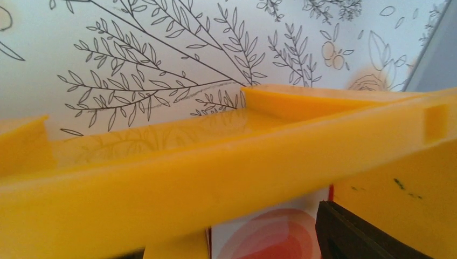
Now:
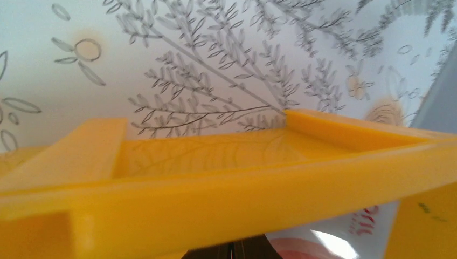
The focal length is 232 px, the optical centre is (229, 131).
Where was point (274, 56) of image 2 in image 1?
[232, 21]
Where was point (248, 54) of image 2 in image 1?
[200, 20]
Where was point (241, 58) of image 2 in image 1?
[192, 24]
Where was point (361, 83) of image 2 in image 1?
[339, 51]
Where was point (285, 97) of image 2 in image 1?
[250, 68]
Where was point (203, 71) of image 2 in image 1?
[148, 41]
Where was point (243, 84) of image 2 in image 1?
[197, 55]
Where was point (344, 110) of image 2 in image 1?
[320, 82]
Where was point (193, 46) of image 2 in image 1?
[131, 11]
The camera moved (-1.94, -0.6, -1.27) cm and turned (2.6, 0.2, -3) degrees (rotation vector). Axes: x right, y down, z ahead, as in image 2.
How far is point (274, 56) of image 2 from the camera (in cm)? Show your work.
Match in image 1: (232, 21)
Lens distortion: small
Corrected for the turn = (232, 21) rotated by (-2.6, -0.2, 3) degrees = (237, 34)
Shift in x = 237 - 274 = -37 px
Pixels from centre = 237 - 229 = 8 px
Depth = (focal length × move right - pixels from centre × move ahead) / shift = (232 × (-1.94) - 8 × (-1.27)) / (-37) = (-450.08 - (-10.16)) / (-37) = -439.92 / (-37) = 11.9 cm
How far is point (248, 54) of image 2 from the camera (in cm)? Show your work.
Match in image 1: (200, 20)
Lens distortion: small
Corrected for the turn = (200, 20) rotated by (-2.6, -0.2, 3) degrees = (205, 31)
Shift in x = 205 - 248 = -43 px
Pixels from centre = 205 - 229 = -24 px
Depth = (focal length × move right - pixels from centre × move ahead) / shift = (232 × (-1.94) - (-24) × (-1.27)) / (-43) = (-450.08 - 30.48) / (-43) = -480.56 / (-43) = 11.2 cm
